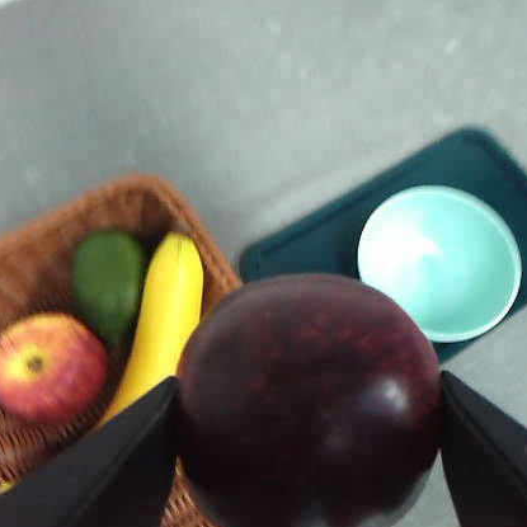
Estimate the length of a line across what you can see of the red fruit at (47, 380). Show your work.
Real span ≈ 6.6 cm
Edge pixels: (47, 314), (47, 420)
Apparent span = 420 - 314 = 106 px
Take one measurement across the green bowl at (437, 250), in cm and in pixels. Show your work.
Real span ≈ 12.3 cm
Edge pixels: (381, 204), (506, 313)
Apparent span = √((506 - 381)² + (313 - 204)²) = 166 px
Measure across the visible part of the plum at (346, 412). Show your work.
Real span ≈ 5.1 cm
Edge pixels: (177, 412), (438, 412)
Apparent span = 438 - 177 = 261 px
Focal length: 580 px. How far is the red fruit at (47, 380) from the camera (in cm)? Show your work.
Depth = focal length · real span / apparent span = 580 · 6.6 / 106 = 36.1 cm
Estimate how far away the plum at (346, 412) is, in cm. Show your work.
Depth = focal length · real span / apparent span = 580 · 5.1 / 261 = 11.3 cm
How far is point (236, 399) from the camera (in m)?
0.106
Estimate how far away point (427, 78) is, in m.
0.565
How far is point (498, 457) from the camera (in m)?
0.087
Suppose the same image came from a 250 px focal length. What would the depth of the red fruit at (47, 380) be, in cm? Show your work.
Depth = focal length · real span / apparent span = 250 · 6.6 / 106 = 15.6 cm
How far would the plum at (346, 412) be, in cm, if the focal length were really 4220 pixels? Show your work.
Depth = focal length · real span / apparent span = 4220 · 5.1 / 261 = 82.5 cm
